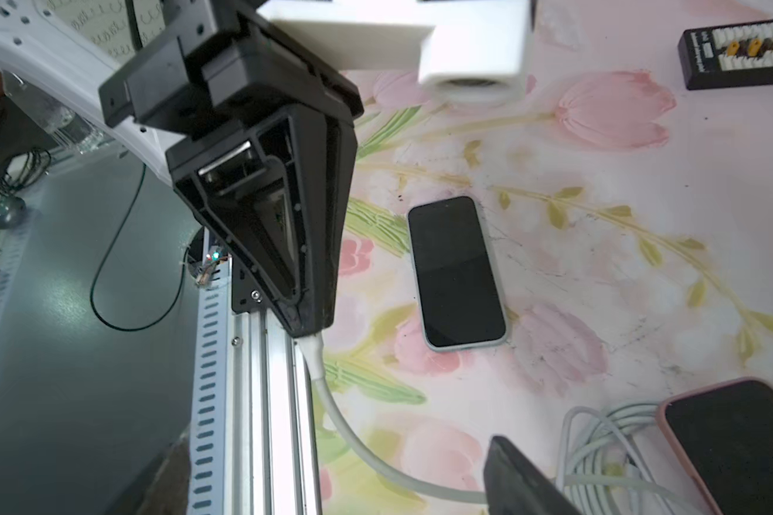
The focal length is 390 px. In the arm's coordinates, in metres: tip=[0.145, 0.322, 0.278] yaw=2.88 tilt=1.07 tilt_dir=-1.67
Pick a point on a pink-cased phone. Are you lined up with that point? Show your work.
Pink-cased phone: at (663, 425)
Going straight down, the gripper lands at: (430, 502)
Gap right in the picture ≈ 0.165 m
Gap up in the picture ≈ 0.042 m
Picture right, in the arm's axes = (cos(yaw), sin(yaw)) = (cos(2.88), sin(2.88)) = (-0.966, 0.259)
Picture up, in the arm's axes = (-sin(yaw), cos(yaw)) = (-0.259, -0.966)
Move = gap right · picture right + gap up · picture up = 0.165 · (-0.966, 0.259) + 0.042 · (-0.259, -0.966) = (-0.170, 0.002) m
Target = tip + move = (0.145, 0.322) + (-0.170, 0.002) = (-0.025, 0.324) m
Distance to move = √((-0.170)² + 0.002²) = 0.170 m
Lined up (within 0.02 m)? 0.170 ≥ 0.02, so no
